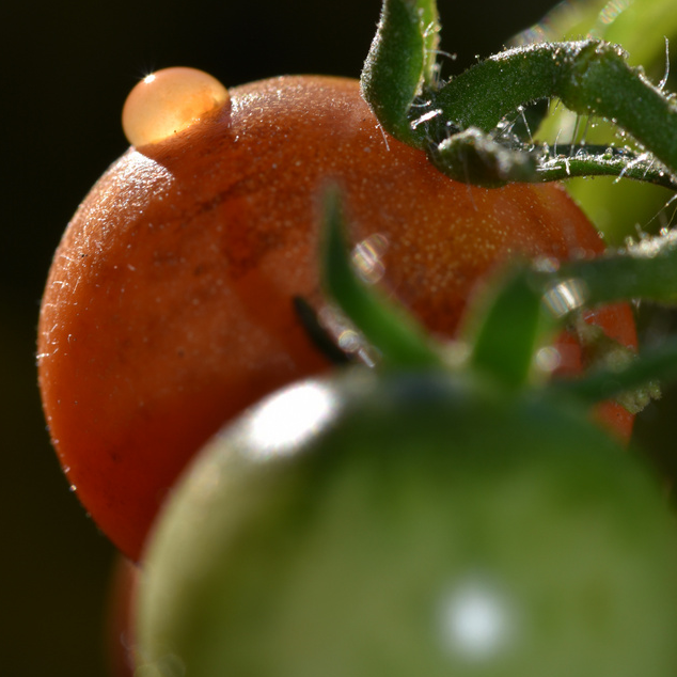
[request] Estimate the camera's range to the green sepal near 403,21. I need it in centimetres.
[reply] 7.5cm from the camera.
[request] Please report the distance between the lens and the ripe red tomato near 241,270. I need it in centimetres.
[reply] The camera is 7.2cm from the ripe red tomato near 241,270.
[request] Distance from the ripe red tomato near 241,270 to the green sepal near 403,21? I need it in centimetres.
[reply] It comes to 1.3cm.
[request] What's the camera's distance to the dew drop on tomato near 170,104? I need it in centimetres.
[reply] 7.8cm from the camera.
